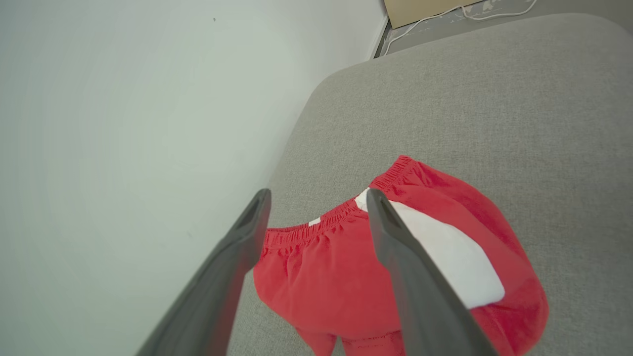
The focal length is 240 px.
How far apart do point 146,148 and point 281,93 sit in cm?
34.0

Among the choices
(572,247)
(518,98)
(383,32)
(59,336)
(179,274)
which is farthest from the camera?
(383,32)

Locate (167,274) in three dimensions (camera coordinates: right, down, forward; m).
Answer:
(-0.246, 0.174, 0.400)

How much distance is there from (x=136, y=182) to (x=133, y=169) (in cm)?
2.1

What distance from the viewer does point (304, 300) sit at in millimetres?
164

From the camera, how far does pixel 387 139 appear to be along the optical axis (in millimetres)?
316

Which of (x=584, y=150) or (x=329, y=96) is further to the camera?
(x=329, y=96)

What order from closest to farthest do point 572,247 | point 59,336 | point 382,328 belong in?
point 382,328 → point 572,247 → point 59,336

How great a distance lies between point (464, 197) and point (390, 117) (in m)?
0.174

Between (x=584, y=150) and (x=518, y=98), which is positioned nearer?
(x=584, y=150)

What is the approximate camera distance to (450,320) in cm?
5.3

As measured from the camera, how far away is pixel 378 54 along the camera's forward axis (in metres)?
1.119

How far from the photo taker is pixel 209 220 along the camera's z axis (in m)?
0.461

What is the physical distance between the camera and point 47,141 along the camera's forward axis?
0.957ft

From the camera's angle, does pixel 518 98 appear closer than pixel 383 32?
Yes

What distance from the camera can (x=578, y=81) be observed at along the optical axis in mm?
239

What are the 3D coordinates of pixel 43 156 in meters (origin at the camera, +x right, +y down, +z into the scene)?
(-0.341, -0.019, 0.288)

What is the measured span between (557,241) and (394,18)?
1.279 metres

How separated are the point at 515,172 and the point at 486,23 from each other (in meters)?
0.964

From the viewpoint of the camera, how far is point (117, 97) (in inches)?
13.84

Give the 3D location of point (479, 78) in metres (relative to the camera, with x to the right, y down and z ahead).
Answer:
(0.212, -0.118, 0.304)

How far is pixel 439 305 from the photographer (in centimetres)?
5.6

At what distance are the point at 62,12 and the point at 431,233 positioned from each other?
506 mm
